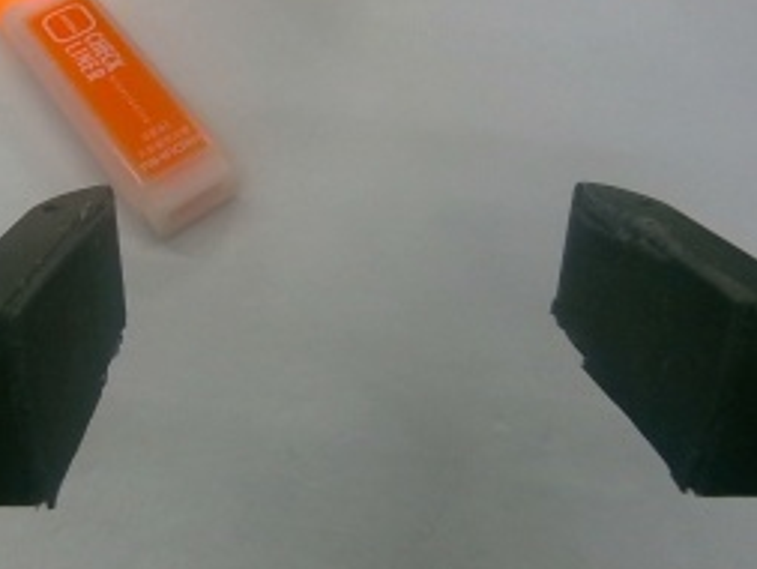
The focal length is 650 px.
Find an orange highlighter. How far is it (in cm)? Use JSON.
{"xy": [157, 151], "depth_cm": 15.1}
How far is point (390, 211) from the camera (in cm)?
15.9
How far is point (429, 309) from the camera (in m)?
0.144
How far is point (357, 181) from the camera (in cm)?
16.4
